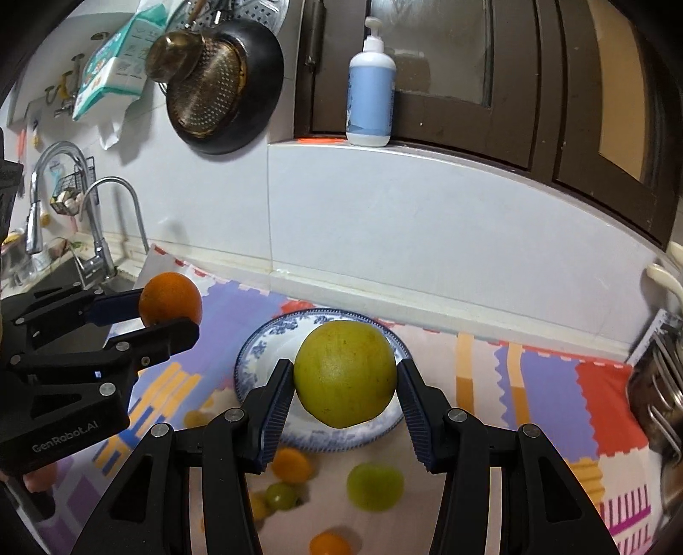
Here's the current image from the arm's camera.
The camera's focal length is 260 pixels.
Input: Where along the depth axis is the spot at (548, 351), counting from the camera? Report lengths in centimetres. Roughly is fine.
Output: 33
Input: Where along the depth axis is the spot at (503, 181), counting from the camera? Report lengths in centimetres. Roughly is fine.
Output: 25
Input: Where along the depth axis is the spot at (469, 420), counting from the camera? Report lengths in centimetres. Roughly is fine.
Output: 7
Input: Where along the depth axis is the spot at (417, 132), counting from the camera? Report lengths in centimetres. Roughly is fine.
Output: 31
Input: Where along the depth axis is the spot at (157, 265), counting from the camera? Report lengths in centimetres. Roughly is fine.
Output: 38
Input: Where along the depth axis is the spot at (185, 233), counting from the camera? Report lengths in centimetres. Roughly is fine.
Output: 44
